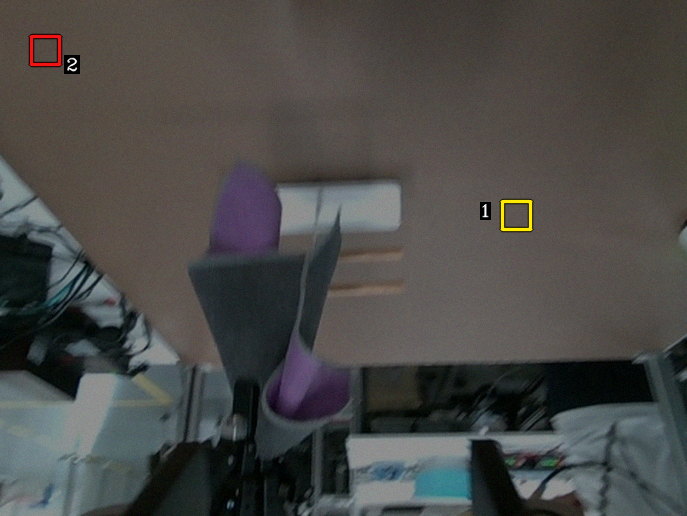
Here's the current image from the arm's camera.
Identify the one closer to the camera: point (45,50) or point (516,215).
point (45,50)
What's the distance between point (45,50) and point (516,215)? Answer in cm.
~61.1 cm
